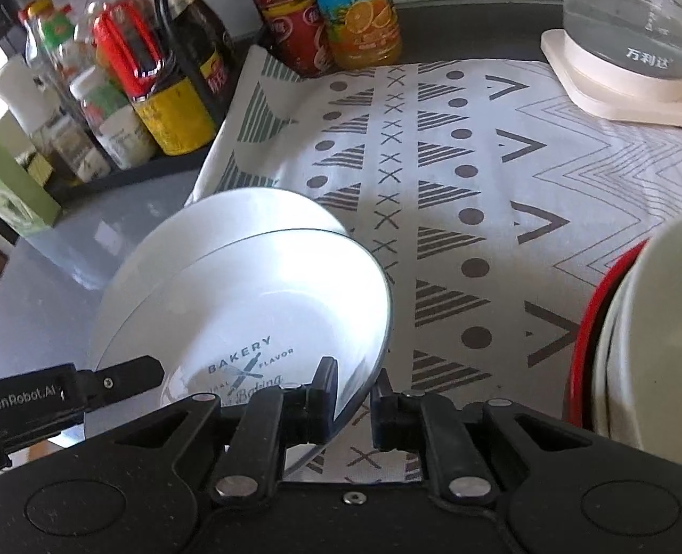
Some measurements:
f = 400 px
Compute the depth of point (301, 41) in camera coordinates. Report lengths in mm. 389
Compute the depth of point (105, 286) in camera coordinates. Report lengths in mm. 343
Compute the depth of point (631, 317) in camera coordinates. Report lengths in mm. 110
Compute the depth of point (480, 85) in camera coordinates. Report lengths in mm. 340
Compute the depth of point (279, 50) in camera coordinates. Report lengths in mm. 402
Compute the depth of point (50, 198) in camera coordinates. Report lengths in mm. 432
